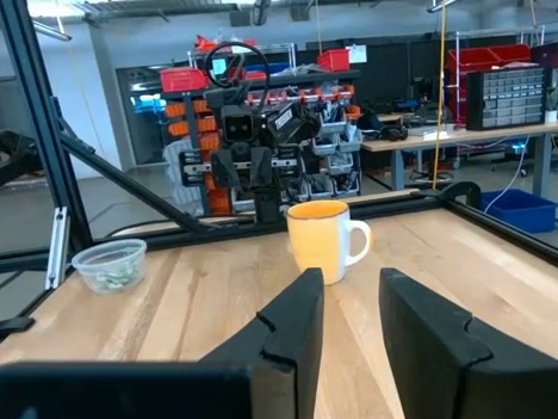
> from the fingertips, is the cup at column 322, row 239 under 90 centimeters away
yes
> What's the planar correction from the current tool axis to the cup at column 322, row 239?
right: 0.1 centimeters, down: 14.7 centimeters
